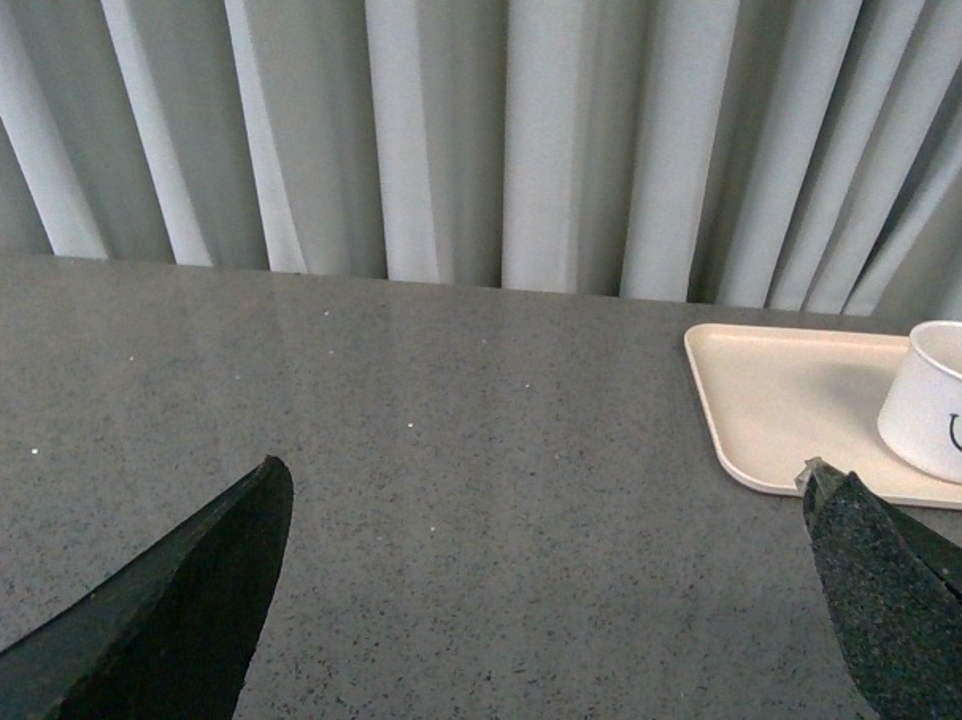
Input: Under 24 cm from my fingertips to the mug near (935, 419)?
Output: no
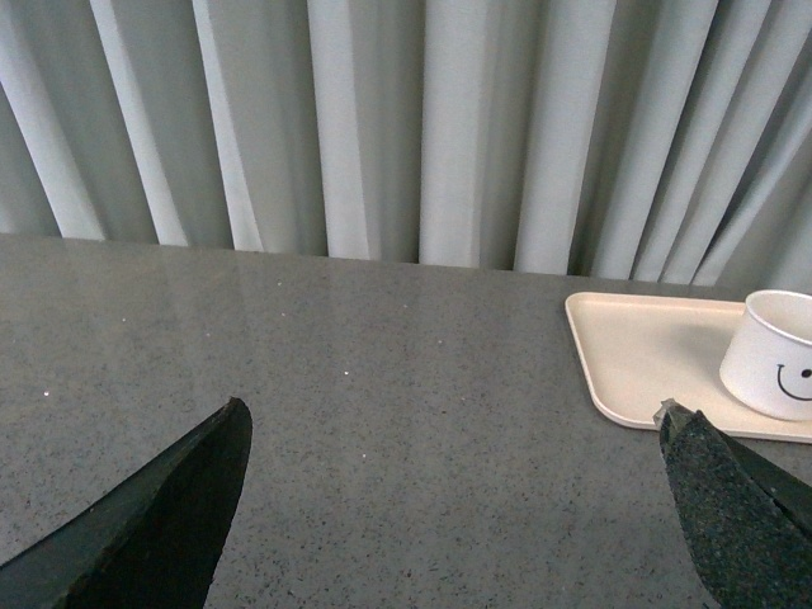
Input: Under 60 cm from my fingertips to the mug near (765, 371)?
Output: yes
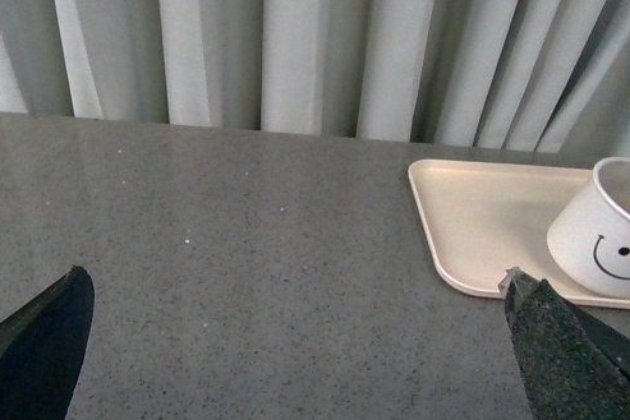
Input: Under 20 cm from my fingertips to the mug near (602, 239)?
Output: no
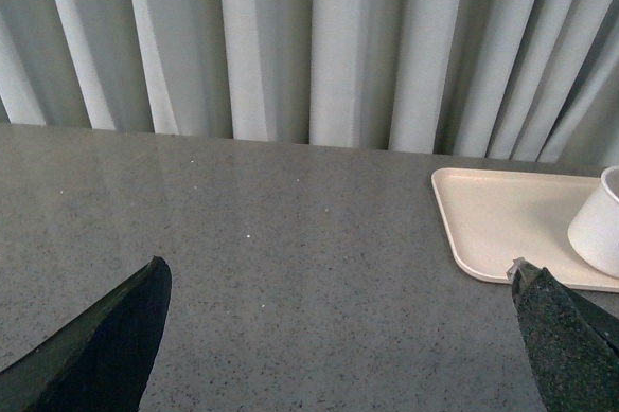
Input: Under 62 cm from my fingertips to the mug near (604, 227)?
Output: yes
